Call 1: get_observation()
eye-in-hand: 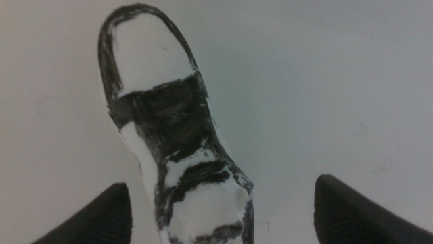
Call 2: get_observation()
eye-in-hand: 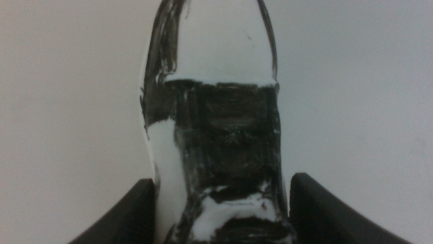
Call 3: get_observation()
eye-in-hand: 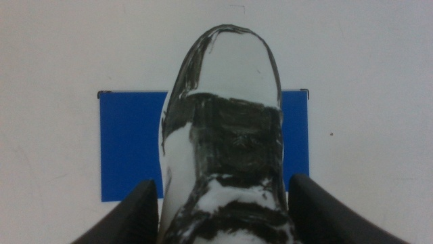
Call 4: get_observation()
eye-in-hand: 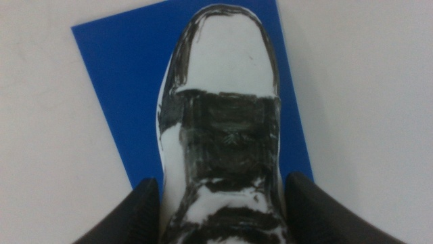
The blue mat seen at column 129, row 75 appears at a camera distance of six inches.
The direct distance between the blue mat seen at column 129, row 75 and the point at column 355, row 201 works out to six inches.
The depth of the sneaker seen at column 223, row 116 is four inches.
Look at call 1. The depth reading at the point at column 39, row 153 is seven inches.
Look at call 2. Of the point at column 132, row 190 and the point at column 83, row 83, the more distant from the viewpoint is the point at column 83, row 83.
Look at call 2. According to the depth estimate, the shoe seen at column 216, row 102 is four inches from the camera.
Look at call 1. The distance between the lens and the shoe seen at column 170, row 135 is five inches.
